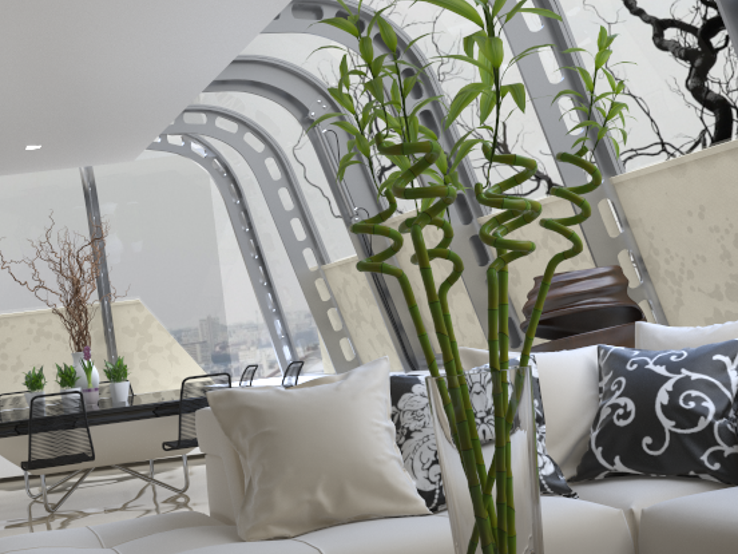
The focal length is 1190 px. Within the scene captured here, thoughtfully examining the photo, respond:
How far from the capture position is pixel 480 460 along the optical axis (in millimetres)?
2180

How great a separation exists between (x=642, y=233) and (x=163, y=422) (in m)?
3.75

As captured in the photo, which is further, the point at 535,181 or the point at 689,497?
the point at 535,181

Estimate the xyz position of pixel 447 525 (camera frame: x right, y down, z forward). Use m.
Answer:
(0.22, 0.70, 3.36)

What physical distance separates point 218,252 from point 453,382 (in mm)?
10323

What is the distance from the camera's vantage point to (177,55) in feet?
24.0

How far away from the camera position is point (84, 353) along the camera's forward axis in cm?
928

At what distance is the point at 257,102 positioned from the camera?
33.3 feet

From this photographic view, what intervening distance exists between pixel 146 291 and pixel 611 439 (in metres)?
9.06

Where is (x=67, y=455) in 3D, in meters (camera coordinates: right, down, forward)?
(-2.09, 1.24, 8.04)

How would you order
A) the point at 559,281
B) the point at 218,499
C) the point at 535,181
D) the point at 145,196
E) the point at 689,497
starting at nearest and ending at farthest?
the point at 689,497 < the point at 218,499 < the point at 559,281 < the point at 535,181 < the point at 145,196

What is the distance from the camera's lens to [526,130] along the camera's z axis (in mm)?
7209

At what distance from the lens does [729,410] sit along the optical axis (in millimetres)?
3719

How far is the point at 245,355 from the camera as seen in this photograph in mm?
12645

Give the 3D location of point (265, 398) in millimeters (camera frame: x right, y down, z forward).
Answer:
(-325, 380, 3695)

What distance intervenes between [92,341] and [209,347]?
1233 mm

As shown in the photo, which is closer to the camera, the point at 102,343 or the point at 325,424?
the point at 325,424

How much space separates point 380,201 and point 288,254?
171cm

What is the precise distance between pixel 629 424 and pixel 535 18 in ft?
11.4

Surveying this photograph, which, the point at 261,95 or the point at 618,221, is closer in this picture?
the point at 618,221

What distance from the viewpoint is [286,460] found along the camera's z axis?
3533mm

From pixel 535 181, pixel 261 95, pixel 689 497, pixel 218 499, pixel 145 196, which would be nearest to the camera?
pixel 689 497

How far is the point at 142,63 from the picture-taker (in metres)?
7.39
